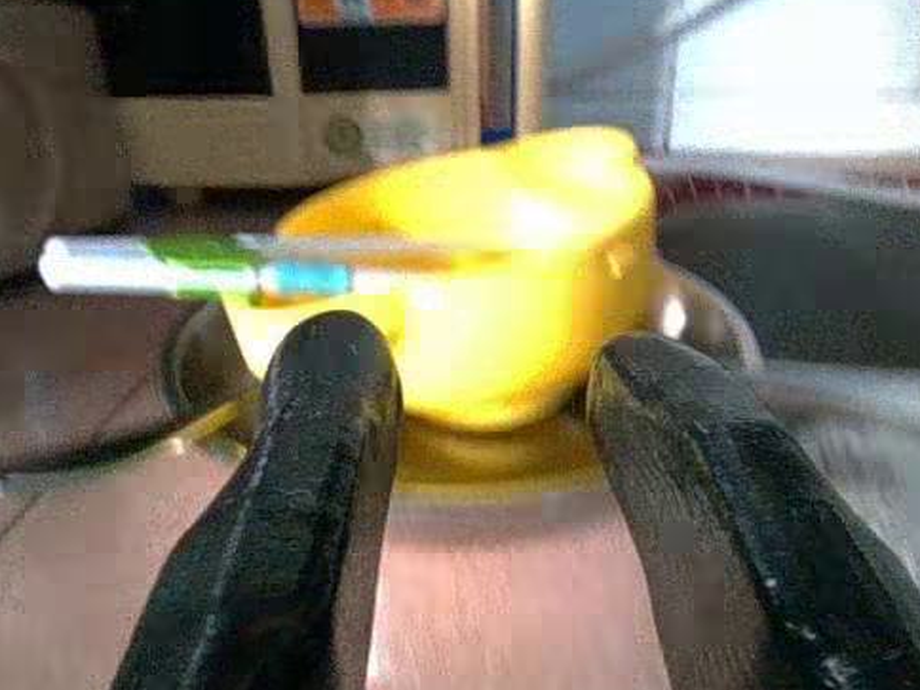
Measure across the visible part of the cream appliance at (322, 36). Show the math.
True size ~ 20.2 cm
Edges: (103, 36), (540, 36)
Apparent size = 540 - 103 = 437 px
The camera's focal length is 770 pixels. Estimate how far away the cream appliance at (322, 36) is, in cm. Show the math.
Depth = focal length * true size / apparent size = 770 * 20.2 / 437 = 35.6 cm
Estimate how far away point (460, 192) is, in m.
0.258
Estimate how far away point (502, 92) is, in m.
0.362
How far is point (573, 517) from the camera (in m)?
0.178
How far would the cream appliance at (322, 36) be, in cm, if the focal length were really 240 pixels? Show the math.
Depth = focal length * true size / apparent size = 240 * 20.2 / 437 = 11.1 cm
